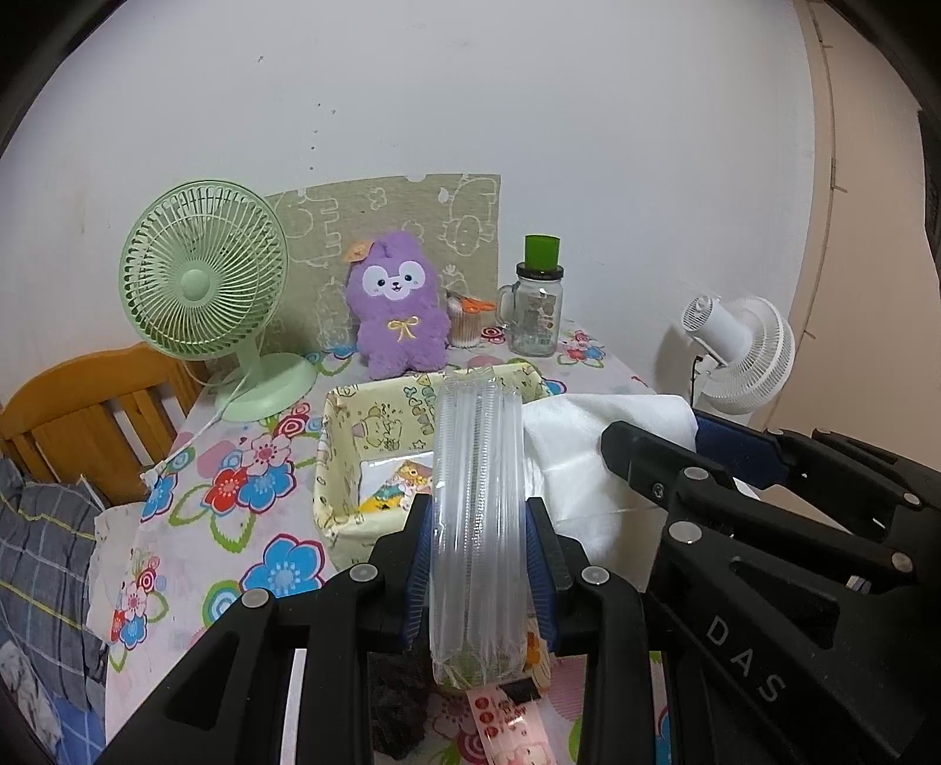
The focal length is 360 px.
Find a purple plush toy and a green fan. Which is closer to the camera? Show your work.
Purple plush toy: at (390, 288), depth ~ 48.0 cm
Green fan: at (204, 259), depth ~ 27.0 cm
Compare the depths: 27.0 < 48.0
Closer to the camera: green fan
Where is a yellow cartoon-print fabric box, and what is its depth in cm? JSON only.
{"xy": [387, 418], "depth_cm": 33.4}
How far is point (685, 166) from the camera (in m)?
0.553
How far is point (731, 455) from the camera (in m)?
0.106
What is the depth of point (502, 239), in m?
0.577
